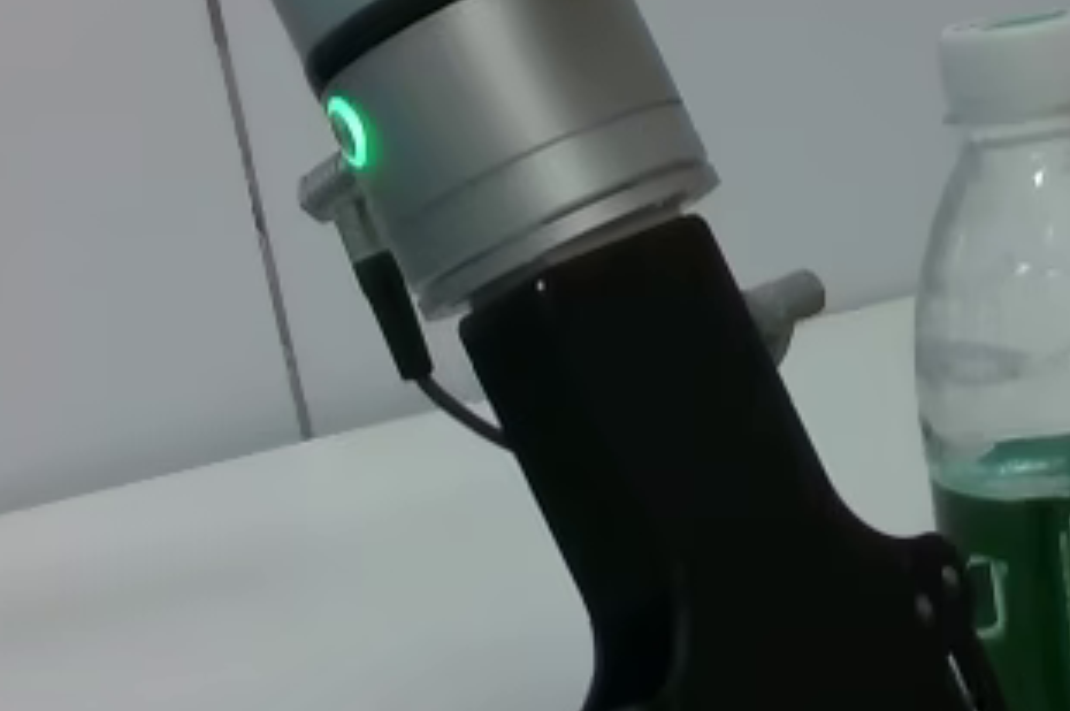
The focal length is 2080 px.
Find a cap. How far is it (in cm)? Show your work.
Pixel: (1026, 67)
Endpoints: (1013, 20), (1027, 120)
Apparent size = sqrt((1027 - 1013)**2 + (120 - 20)**2) = 101 px
True size ~ 2.0 cm
Distance from the camera = focal length * true size / apparent size = 2080 * 2.0 / 101 = 41.2 cm
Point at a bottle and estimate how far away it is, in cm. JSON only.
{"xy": [1057, 398], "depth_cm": 43.3}
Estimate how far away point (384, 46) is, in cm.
33.2
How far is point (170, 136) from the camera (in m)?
0.847
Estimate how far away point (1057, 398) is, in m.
0.433
